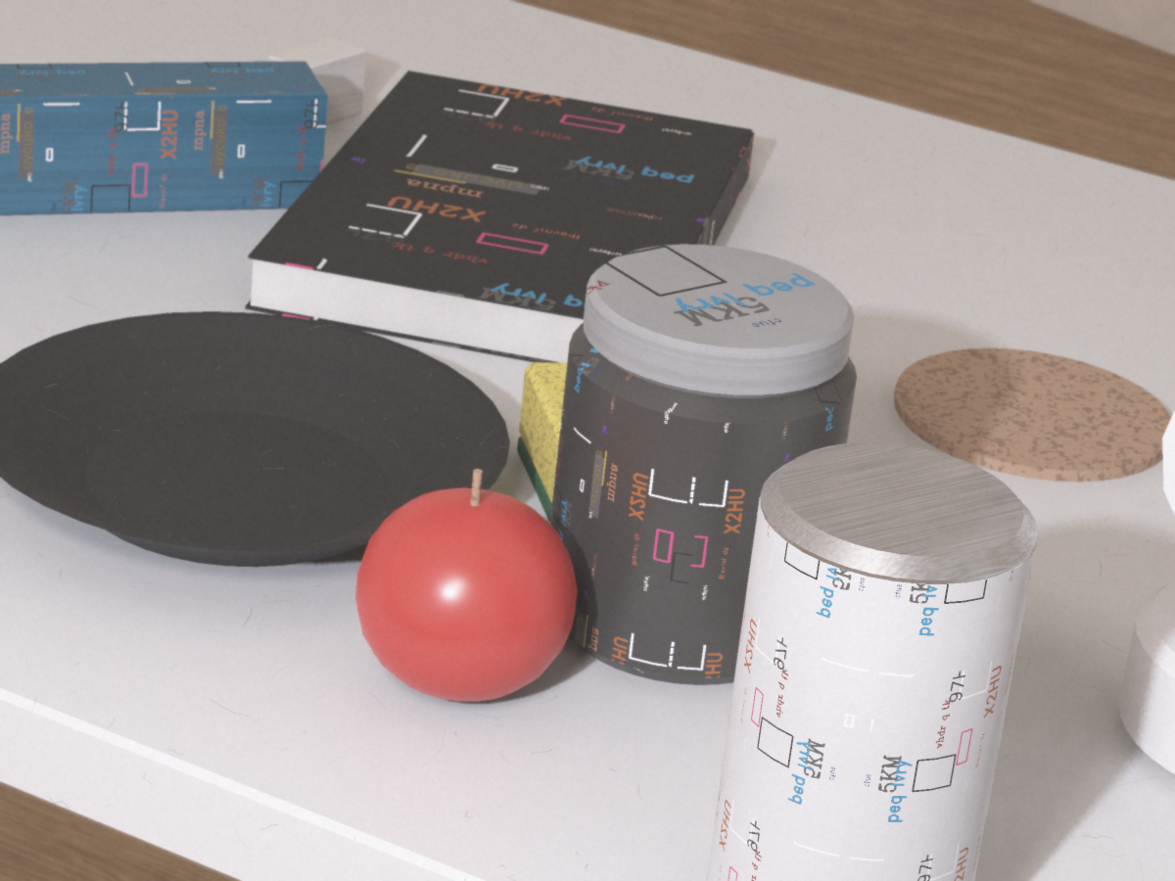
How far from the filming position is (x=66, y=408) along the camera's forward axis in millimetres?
999

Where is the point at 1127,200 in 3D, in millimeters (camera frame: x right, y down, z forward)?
(218, -97, 1290)

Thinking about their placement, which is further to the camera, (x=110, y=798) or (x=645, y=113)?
(x=645, y=113)

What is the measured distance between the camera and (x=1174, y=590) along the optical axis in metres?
0.912

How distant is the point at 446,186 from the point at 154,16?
0.255 m

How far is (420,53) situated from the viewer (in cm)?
136.3

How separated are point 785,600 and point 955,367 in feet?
1.267

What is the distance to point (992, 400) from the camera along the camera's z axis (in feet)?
3.582

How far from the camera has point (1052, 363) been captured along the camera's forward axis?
1.125 metres

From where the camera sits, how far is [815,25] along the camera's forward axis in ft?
13.939

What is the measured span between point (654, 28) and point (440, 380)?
319.4 centimetres

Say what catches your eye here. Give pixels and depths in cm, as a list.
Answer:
- book (492, 213): 115.5 cm
- jar (687, 443): 86.7 cm

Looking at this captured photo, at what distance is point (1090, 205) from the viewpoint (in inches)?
50.42

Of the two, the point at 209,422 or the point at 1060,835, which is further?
the point at 209,422

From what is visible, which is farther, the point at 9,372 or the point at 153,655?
the point at 9,372

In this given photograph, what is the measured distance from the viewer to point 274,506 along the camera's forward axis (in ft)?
3.182

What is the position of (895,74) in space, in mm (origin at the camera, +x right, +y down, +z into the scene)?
(396, -471, 4102)

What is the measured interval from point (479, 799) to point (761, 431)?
126mm
